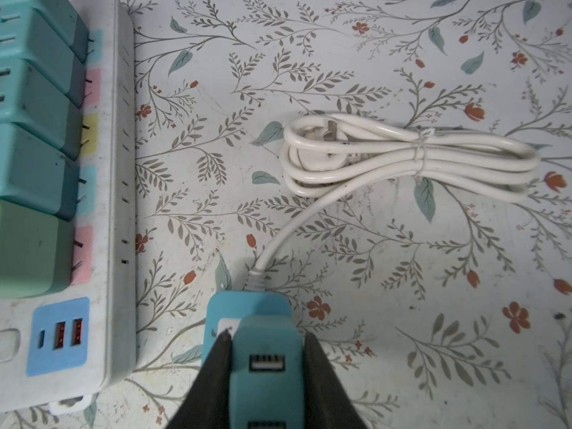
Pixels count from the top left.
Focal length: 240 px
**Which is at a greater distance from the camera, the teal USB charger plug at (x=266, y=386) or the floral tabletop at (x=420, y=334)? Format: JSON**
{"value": "floral tabletop"}

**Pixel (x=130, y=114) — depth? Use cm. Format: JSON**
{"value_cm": 19.3}

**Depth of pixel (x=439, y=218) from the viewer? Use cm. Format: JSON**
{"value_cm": 18.8}

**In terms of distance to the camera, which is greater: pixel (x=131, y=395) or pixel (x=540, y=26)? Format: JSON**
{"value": "pixel (x=540, y=26)"}

